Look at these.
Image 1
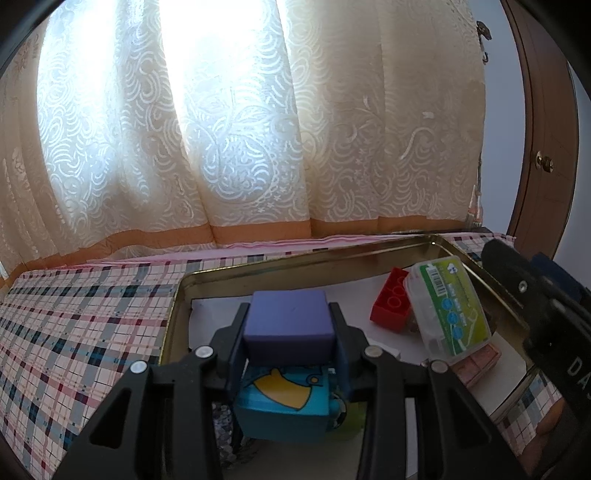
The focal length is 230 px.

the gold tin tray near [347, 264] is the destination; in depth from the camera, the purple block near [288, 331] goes farther
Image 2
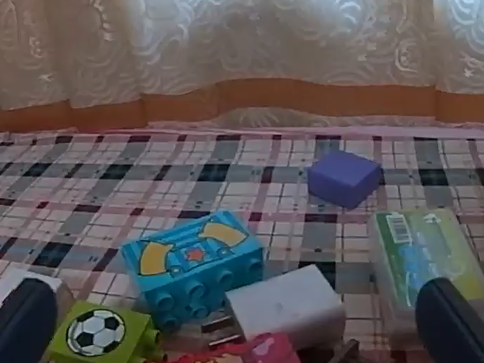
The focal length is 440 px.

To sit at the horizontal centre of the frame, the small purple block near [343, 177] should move left.
